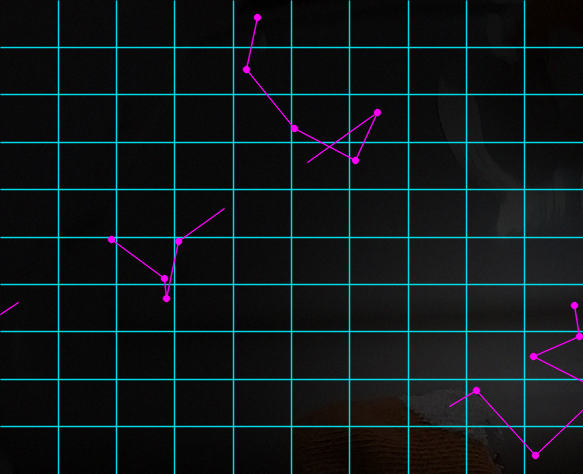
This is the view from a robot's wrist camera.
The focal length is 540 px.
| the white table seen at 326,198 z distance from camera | 10.4 inches |
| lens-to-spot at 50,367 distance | 8.8 inches |
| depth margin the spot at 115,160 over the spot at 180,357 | 5.2 inches |
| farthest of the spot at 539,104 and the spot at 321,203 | The spot at 539,104 |
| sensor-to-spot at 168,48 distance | 41.1 inches |
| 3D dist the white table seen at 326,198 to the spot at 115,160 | 6.2 inches |
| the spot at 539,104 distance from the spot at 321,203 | 6.2 inches |
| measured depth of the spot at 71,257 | 11.0 inches |
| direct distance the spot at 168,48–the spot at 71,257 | 34.3 inches |
